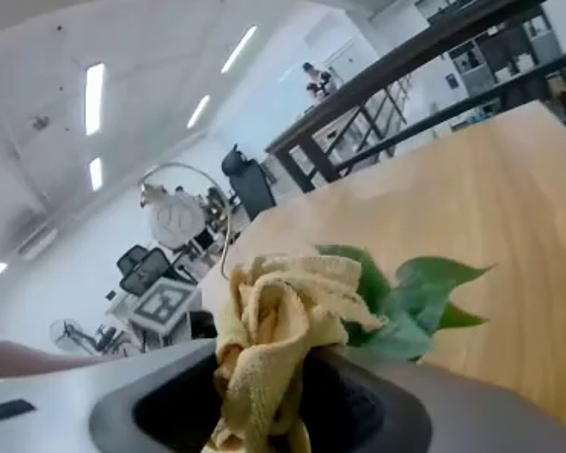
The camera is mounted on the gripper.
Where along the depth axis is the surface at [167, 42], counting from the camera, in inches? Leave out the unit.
107.7

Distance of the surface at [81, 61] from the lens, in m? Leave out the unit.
1.902

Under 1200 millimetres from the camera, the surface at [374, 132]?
no

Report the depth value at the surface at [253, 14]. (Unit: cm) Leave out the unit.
338.9

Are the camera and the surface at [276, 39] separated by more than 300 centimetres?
yes

